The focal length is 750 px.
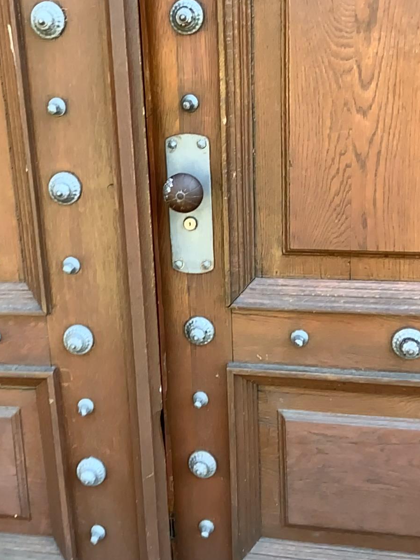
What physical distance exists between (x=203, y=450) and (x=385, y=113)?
2.55 ft

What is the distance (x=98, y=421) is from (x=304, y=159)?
0.67m

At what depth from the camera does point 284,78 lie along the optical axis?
1.31 metres

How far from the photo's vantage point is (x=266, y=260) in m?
1.44

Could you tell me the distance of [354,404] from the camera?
150cm

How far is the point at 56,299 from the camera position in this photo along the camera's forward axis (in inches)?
57.2

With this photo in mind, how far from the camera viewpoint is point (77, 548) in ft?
5.37

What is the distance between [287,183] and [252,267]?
0.59 ft

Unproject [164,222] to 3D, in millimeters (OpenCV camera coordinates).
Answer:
(-86, -112, 1434)

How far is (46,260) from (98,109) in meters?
0.32

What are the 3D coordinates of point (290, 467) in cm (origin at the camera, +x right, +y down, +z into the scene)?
(16, 38, 157)

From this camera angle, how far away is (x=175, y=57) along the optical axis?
1.32 meters

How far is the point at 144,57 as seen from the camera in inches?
51.0

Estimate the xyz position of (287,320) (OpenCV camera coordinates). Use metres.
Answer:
(0.15, 0.08, 1.45)

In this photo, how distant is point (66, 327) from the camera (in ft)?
4.81

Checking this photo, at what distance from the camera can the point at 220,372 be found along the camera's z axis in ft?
4.99
